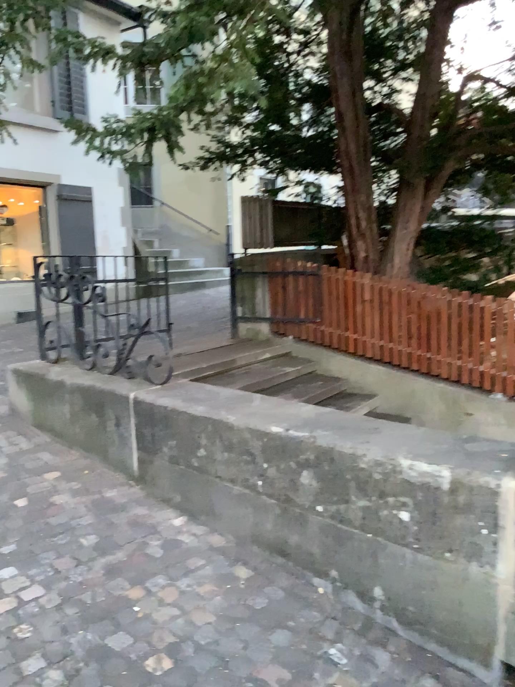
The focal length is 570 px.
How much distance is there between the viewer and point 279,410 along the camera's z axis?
2771 mm

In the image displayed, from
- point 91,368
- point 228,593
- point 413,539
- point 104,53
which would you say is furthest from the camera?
point 91,368

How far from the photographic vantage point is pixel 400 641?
84.6 inches

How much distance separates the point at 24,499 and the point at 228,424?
1255mm

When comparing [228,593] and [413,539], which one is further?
[228,593]

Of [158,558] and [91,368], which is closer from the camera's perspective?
[158,558]

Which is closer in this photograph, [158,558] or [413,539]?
[413,539]

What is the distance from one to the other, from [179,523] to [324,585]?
2.78 ft

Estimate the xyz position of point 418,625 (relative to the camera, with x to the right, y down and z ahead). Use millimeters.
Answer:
(607, 1083, 2139)

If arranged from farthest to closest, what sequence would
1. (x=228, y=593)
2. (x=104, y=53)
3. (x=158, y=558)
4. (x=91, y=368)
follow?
(x=91, y=368)
(x=104, y=53)
(x=158, y=558)
(x=228, y=593)

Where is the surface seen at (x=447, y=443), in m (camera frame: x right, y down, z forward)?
(0.74, 0.41, 2.21)

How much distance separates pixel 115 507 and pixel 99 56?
230 centimetres

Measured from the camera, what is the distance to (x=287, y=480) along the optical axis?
253cm

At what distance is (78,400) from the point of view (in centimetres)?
369

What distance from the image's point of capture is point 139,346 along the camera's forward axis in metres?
3.55

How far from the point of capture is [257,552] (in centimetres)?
267

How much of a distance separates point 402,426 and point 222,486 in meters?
0.95

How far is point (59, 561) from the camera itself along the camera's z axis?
2.55 meters

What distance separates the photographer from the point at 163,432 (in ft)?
10.2

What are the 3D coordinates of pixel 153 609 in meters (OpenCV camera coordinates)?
(-0.41, 1.09, 2.27)

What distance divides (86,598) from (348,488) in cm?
115

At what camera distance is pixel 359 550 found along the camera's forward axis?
7.51ft

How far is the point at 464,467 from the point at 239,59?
5.17 feet
